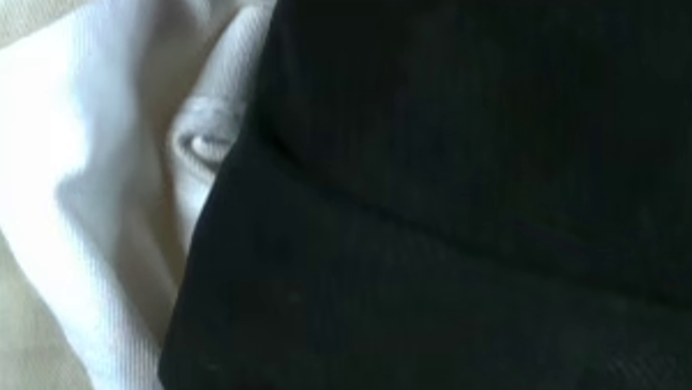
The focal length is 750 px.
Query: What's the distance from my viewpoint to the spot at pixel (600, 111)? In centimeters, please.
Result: 11.5
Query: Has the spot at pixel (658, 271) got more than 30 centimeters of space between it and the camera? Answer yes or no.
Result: No
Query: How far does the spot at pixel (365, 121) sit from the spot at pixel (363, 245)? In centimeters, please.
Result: 1.7
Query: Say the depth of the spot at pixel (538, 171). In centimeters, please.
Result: 11.2
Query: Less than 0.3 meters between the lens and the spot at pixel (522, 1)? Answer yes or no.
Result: Yes
